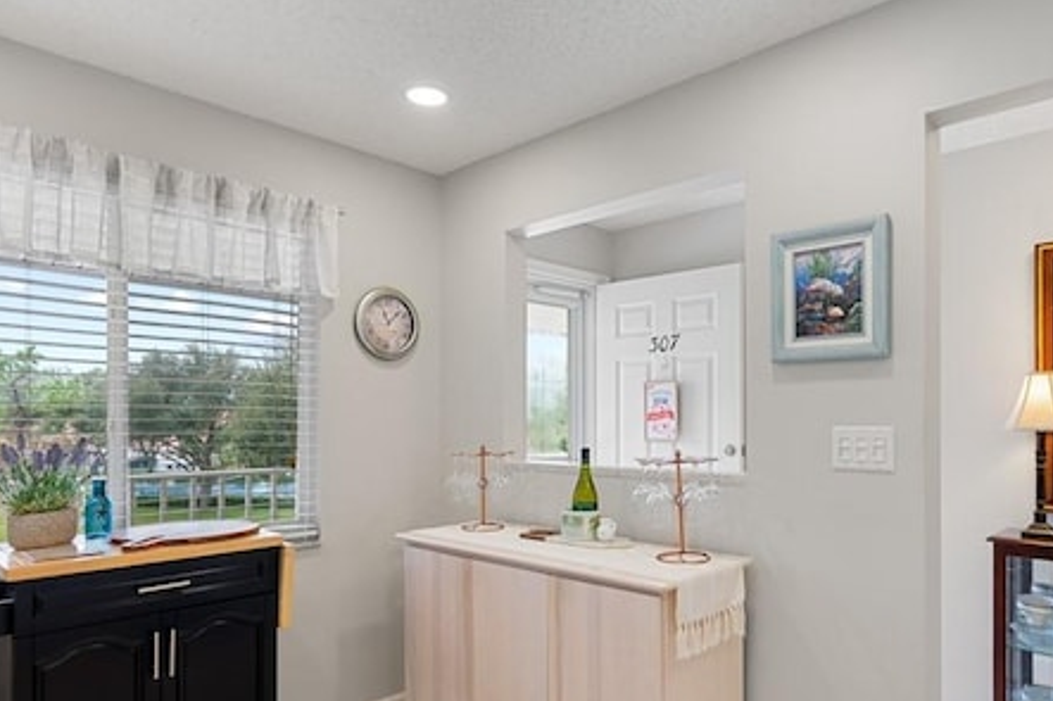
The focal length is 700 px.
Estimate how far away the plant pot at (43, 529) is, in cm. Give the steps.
Edges: (7, 532), (79, 523)
Physical size: about 21.4 cm
Size in the image = sqrt((79 - 7)^2 + (532 - 523)^2) = 73 px
Depth = focal length * physical size / size in the image = 700 * 21.4 / 73 = 205.2 cm
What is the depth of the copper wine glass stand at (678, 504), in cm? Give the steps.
Edges: (678, 447), (671, 563)
Physical size: about 39.8 cm
Size in the image = sqrt((678 - 671)^2 + (563 - 447)^2) = 116 px
Depth = focal length * physical size / size in the image = 700 * 39.8 / 116 = 240.2 cm
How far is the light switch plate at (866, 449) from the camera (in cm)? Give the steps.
Edges: (830, 449), (895, 449)
Physical size: about 18.9 cm
Size in the image = 895 - 830 = 65 px
Depth = focal length * physical size / size in the image = 700 * 18.9 / 65 = 203.5 cm
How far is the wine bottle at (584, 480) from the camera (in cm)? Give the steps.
Edges: (584, 446), (584, 512)
Physical size: about 24.4 cm
Size in the image = 512 - 446 = 66 px
Depth = focal length * physical size / size in the image = 700 * 24.4 / 66 = 258.8 cm
